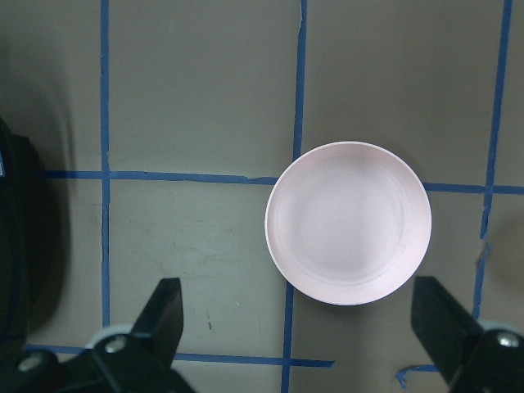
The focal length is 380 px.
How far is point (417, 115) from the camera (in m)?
0.460
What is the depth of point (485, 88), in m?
0.455
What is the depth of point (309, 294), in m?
0.459
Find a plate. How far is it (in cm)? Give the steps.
Position in the image: (348, 212)
Edges: (264, 223), (431, 223)
Apparent span = 431 - 264 = 167 px
True span: about 19.4 cm
Distance from the camera = focal length * true span / apparent span = 380 * 19.4 / 167 = 44.1 cm
